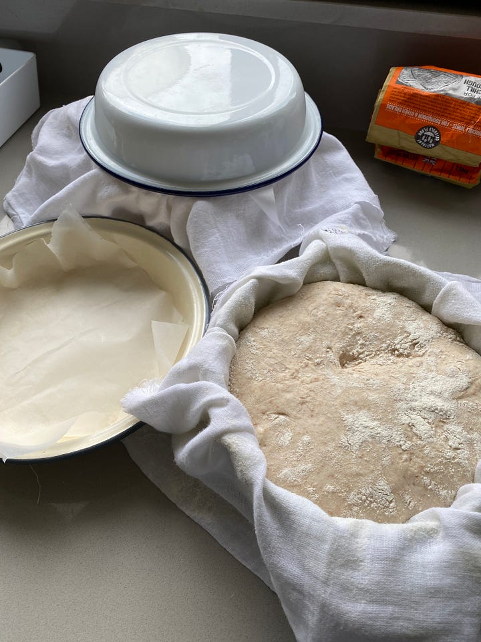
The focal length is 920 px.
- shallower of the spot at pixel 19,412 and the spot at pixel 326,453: The spot at pixel 326,453.
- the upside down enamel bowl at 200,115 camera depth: 0.969 m.
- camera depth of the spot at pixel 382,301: 0.905 m.
